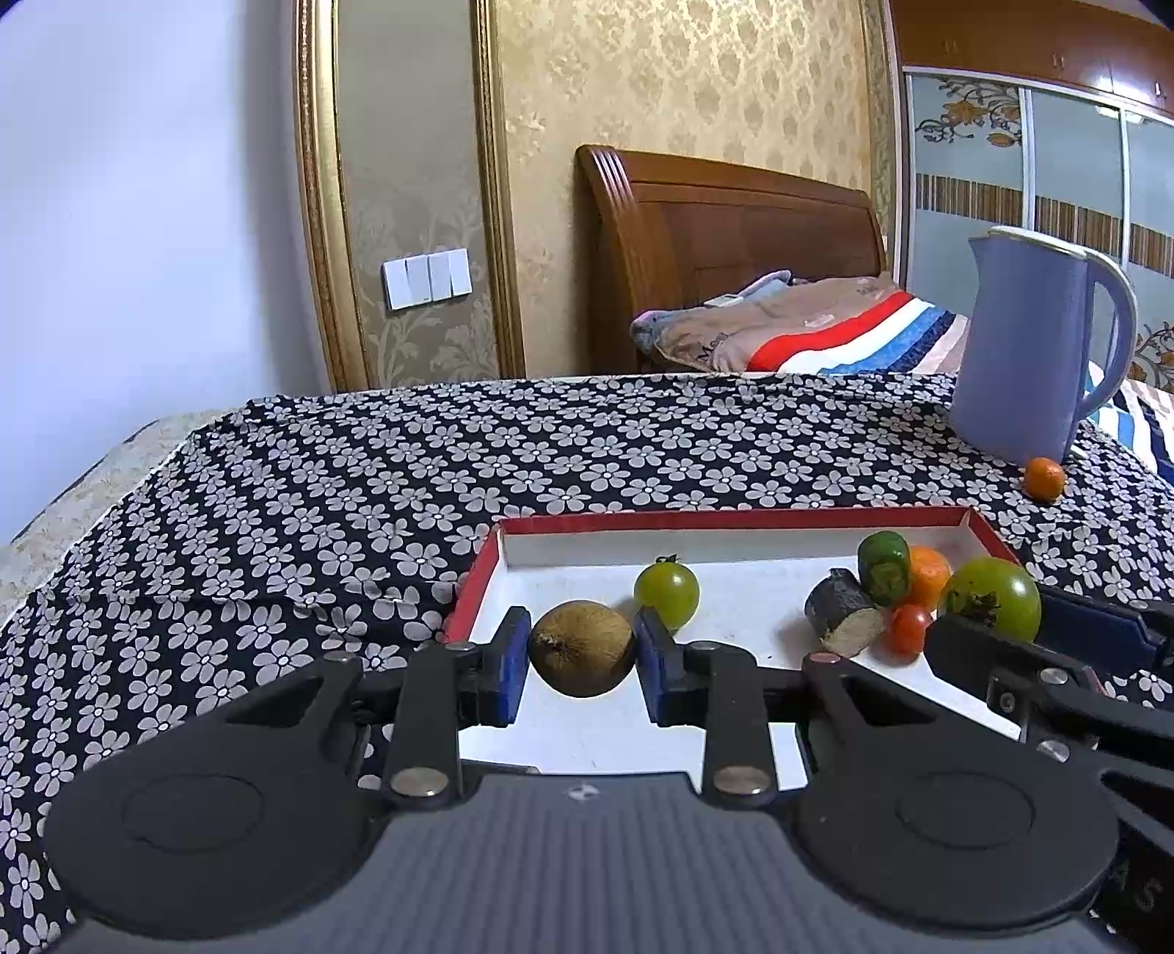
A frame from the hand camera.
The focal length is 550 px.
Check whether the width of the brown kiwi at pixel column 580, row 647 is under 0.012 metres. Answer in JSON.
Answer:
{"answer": false}
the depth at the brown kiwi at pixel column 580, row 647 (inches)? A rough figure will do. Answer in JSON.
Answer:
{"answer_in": 5}
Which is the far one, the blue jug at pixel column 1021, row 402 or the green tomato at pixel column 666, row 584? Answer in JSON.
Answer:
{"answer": "blue jug"}
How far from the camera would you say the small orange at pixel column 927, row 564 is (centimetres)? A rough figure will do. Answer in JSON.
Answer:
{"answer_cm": 26}
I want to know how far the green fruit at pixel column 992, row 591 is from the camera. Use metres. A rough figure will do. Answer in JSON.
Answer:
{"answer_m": 0.12}
